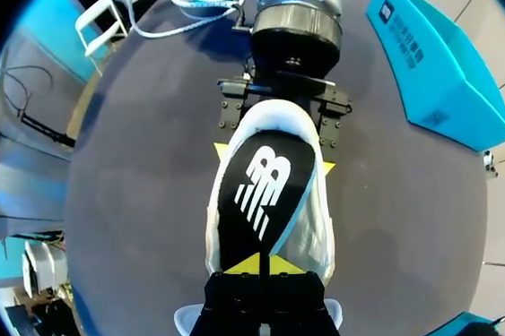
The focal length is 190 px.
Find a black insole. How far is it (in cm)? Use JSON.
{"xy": [269, 196], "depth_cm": 10.9}
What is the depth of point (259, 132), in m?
0.117
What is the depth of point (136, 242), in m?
0.213
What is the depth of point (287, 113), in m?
0.110
